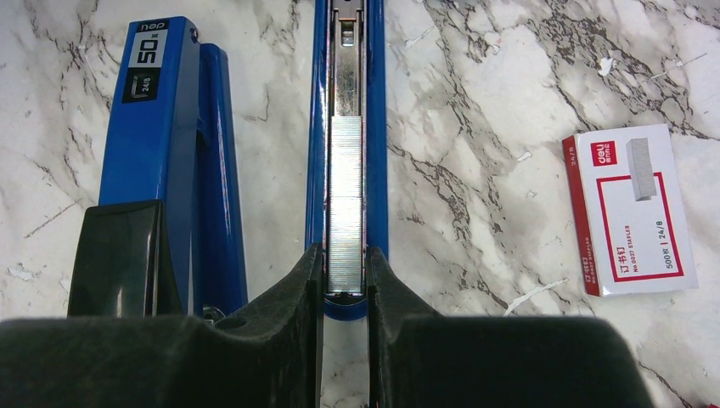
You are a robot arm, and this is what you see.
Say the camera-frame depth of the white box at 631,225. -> From the viewpoint of this photo, the white box at 631,225 is 0.149 m away.
